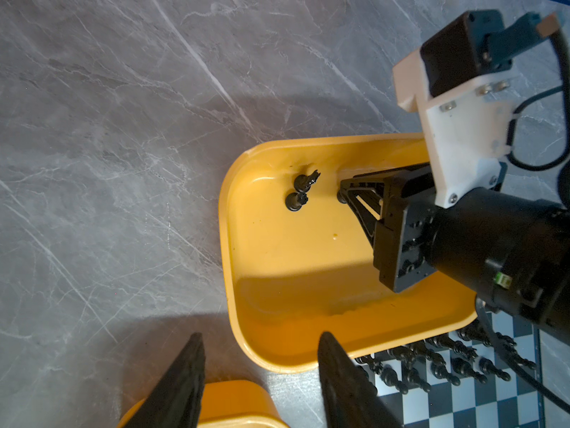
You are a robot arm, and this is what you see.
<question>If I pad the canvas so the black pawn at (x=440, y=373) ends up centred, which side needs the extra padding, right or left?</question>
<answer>right</answer>
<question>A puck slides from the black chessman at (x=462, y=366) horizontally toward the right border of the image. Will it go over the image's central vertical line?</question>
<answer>no</answer>
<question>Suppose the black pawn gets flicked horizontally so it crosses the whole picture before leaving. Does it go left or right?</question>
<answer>left</answer>
